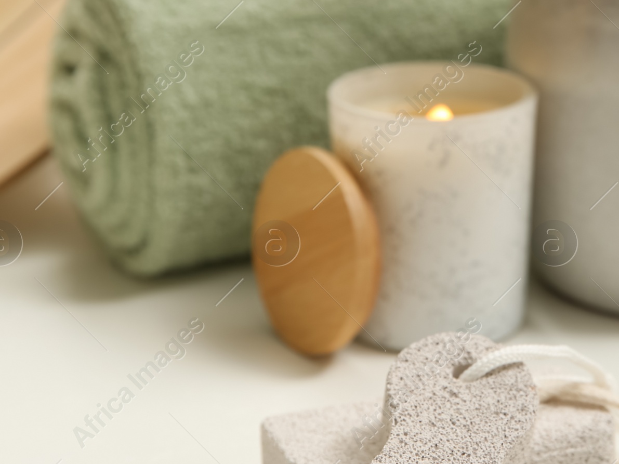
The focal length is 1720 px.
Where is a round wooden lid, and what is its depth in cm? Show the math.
Location: (314, 251)
Opposite edges: (304, 148), (324, 353)
Size in the image = √((324 − 304)² + (353 − 148)²) = 206 px
Actual size ≈ 6.7 cm
Depth = focal length × actual size ÷ size in the image = 1720 × 6.7 ÷ 206 = 55.9 cm
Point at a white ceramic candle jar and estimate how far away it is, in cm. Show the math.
Location: (443, 190)
Opposite edges: (425, 61), (460, 328)
Size in the image = √((460 − 425)² + (328 − 61)²) = 269 px
Actual size ≈ 8.9 cm
Depth = focal length × actual size ÷ size in the image = 1720 × 8.9 ÷ 269 = 56.9 cm
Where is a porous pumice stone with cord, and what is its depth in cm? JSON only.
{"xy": [363, 434], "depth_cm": 49.5}
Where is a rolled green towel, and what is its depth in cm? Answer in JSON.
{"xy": [241, 75], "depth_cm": 60.2}
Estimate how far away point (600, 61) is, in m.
0.565
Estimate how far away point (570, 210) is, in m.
0.586
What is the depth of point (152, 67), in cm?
58.5
